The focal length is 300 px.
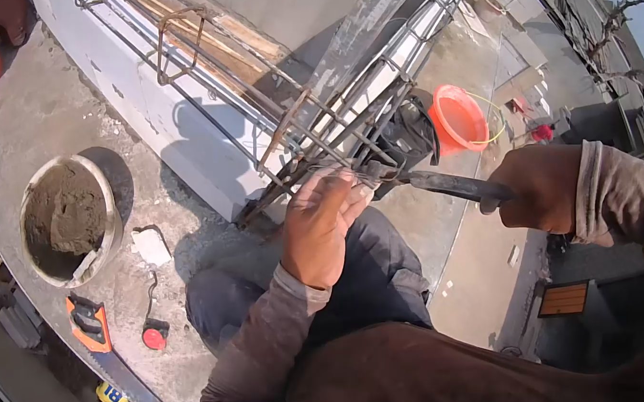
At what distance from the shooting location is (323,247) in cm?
28.8

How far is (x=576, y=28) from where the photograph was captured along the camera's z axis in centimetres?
555.2

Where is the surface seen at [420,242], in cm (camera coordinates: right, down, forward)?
(34.1, 14.7, 98.2)

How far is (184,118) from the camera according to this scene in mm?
392

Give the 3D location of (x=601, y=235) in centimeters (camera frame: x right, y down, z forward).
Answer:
(21.5, 3.3, 14.8)

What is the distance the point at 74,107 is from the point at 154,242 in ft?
1.634

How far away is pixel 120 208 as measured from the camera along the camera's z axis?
0.649m

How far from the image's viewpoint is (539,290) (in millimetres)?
5439

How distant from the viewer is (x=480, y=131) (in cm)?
107.2

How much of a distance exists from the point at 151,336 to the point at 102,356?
0.176 m

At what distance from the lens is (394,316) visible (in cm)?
53.8

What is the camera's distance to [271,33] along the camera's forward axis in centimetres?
414.3

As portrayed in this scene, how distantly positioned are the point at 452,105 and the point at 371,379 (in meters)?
1.098

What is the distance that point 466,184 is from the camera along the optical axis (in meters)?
0.239

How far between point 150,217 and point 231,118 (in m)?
0.471

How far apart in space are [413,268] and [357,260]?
0.122 m

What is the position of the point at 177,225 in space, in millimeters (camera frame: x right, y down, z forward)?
(-382, 70, 711)

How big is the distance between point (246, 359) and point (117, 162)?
683 millimetres
